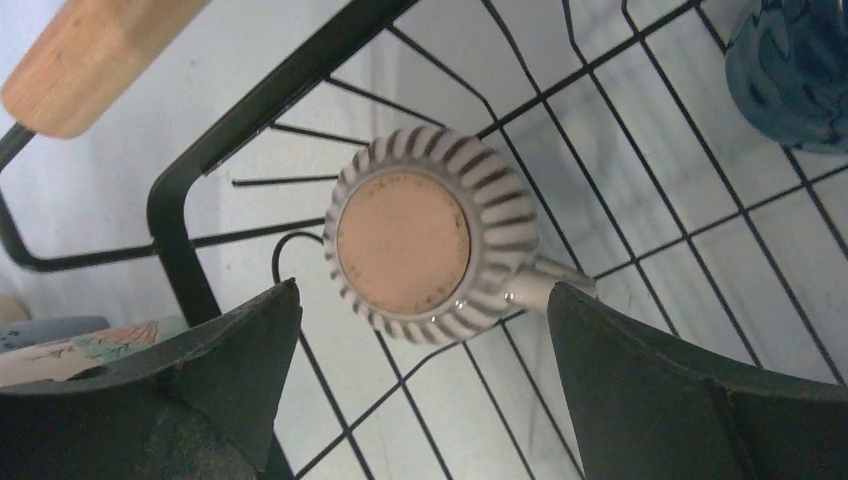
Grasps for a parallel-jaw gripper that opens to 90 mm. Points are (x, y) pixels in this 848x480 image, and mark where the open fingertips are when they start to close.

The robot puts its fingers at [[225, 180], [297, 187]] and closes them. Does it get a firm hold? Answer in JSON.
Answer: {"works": true}

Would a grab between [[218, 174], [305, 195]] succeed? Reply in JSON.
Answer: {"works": true}

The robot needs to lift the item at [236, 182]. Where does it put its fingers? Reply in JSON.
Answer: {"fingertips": [[222, 183], [301, 185]]}

